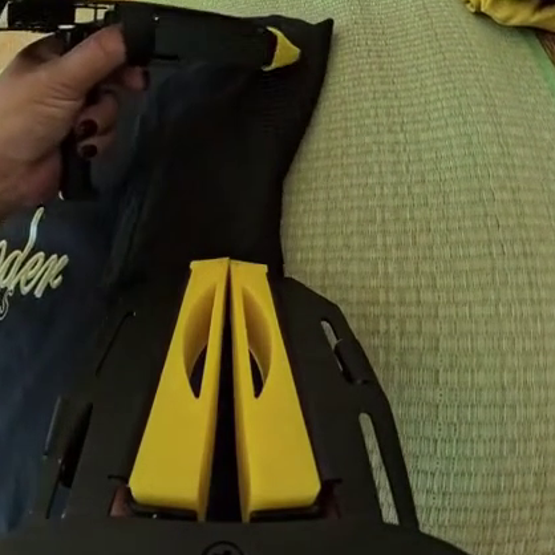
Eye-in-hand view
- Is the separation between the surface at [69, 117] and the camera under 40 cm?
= yes
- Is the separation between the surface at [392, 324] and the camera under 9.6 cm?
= no
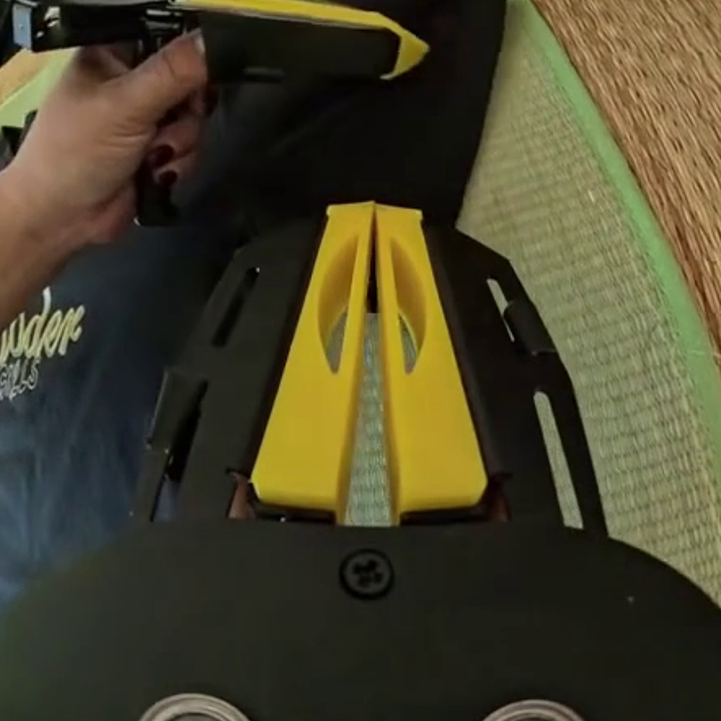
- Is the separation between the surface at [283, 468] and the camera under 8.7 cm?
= yes
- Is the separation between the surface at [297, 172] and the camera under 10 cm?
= no
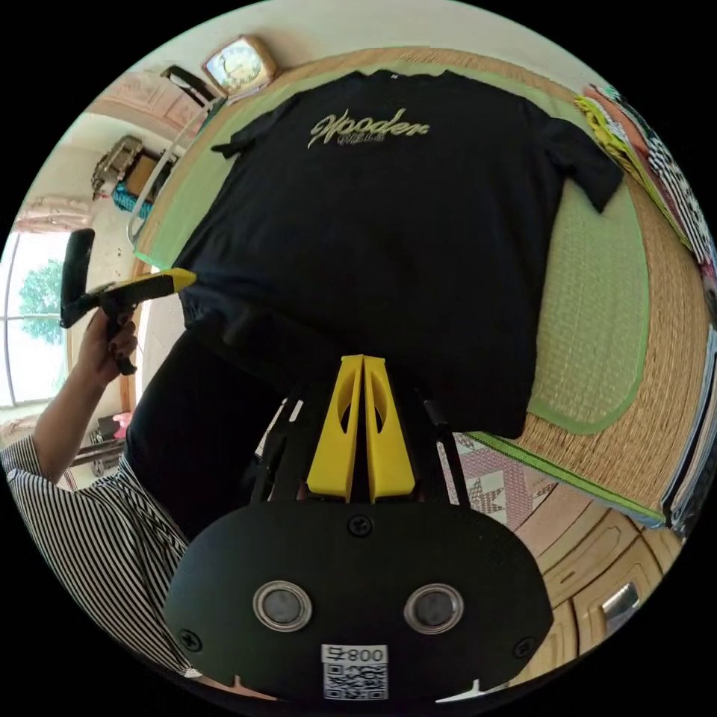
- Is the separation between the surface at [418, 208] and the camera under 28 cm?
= yes
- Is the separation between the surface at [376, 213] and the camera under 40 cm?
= yes
